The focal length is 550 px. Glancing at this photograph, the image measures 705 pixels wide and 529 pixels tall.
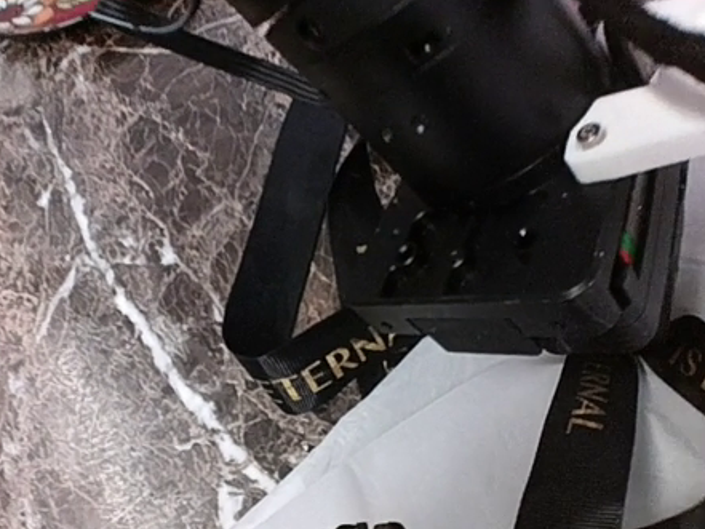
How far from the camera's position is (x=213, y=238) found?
203mm

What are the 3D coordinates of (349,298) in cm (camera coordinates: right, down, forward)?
(-0.1, 0.8, 13.1)

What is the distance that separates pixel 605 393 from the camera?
0.135m

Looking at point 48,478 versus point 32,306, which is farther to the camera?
point 32,306

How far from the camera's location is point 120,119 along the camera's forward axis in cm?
22.8

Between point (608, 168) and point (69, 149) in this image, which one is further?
point (69, 149)

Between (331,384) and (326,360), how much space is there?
0.010 m

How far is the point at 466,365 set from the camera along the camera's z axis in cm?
16.5

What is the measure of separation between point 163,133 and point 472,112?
0.167 m

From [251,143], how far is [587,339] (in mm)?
165

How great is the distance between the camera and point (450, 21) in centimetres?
8.5

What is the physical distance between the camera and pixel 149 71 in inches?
9.37

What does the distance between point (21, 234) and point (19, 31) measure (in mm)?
121

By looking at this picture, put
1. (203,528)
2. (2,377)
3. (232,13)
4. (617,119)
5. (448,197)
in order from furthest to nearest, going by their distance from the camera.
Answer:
(232,13), (2,377), (203,528), (448,197), (617,119)

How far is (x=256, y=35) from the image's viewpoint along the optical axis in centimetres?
24.2

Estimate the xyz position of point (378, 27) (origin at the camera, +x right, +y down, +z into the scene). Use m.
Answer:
(0.004, -0.039, 0.085)

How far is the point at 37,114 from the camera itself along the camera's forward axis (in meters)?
0.234
